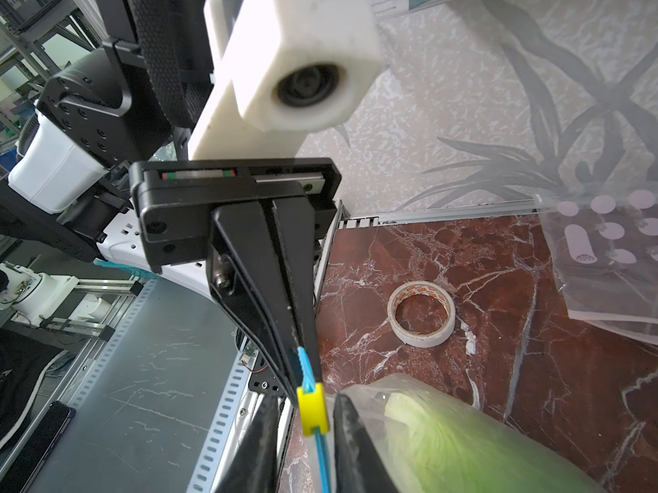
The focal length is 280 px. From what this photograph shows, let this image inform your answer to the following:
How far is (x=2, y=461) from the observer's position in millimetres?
559

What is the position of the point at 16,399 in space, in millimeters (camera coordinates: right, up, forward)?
(-794, -362, 624)

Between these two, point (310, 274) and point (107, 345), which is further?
point (107, 345)

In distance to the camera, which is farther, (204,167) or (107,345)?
(107,345)

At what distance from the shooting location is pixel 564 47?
15.97 inches

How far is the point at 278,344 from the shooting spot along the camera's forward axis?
4.54 inches

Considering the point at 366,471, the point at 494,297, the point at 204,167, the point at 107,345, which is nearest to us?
the point at 366,471

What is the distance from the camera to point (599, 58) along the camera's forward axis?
40.7 centimetres

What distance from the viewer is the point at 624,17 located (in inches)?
14.81

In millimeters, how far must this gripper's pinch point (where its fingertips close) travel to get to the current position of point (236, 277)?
68

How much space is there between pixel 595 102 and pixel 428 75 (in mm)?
237

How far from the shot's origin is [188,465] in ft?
1.300

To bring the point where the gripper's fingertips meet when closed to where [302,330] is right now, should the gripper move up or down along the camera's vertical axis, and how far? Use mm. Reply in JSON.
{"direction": "up", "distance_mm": 20}

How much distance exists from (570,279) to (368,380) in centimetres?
29.8

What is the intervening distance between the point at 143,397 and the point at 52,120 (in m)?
0.495

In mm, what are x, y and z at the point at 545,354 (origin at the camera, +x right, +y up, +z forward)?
(265, -125, 370)

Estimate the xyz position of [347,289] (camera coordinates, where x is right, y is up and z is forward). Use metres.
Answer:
(0.031, -0.073, 0.512)

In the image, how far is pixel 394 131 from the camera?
0.529 meters

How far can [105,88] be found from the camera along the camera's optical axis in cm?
16.5

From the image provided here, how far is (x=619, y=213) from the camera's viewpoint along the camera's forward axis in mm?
430

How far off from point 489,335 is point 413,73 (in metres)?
0.382

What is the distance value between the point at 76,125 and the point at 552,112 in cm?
59.9

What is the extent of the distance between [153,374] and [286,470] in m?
0.330

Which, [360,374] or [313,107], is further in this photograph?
[360,374]

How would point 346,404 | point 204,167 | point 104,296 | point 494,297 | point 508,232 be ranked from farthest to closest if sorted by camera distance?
1. point 104,296
2. point 508,232
3. point 494,297
4. point 204,167
5. point 346,404

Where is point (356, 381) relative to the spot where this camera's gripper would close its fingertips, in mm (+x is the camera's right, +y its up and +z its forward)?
(46, -132, 315)

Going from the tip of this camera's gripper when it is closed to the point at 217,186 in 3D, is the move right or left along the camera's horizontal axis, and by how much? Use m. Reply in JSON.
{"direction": "left", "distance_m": 0.040}
